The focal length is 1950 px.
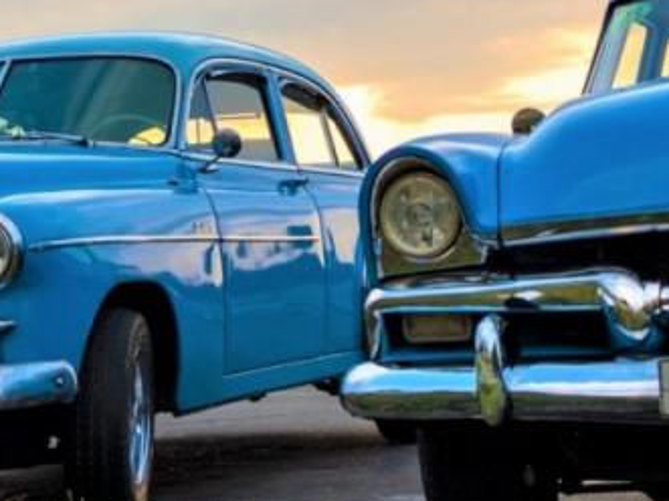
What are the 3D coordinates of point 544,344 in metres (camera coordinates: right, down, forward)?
(0.48, 0.21, 4.42)

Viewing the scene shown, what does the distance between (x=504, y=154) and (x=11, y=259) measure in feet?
6.08

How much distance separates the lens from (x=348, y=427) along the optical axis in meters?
9.92

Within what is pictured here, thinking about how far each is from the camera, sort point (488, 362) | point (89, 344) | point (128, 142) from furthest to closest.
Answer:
point (128, 142)
point (89, 344)
point (488, 362)

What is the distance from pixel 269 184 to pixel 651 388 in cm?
371

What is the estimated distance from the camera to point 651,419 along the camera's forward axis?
162 inches

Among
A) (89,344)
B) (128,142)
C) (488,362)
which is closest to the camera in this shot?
(488,362)

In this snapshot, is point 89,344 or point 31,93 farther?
point 31,93

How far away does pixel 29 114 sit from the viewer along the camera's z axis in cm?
735

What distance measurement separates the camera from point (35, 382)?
573 centimetres

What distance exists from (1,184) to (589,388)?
2.80 metres

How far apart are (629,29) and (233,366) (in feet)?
6.58

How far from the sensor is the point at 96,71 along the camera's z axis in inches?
292

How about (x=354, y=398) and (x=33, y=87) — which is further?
(x=33, y=87)

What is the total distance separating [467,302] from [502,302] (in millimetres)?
99

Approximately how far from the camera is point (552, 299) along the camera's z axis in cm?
427

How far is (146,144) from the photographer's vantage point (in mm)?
7162

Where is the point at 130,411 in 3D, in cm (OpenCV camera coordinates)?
(-64, 50, 612)

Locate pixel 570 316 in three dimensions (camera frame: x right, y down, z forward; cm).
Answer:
(53, 15, 436)

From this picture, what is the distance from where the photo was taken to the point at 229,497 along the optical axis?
6990 millimetres

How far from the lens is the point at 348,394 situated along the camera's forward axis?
4.64 meters

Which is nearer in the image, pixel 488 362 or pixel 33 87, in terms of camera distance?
pixel 488 362

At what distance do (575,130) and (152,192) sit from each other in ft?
8.09
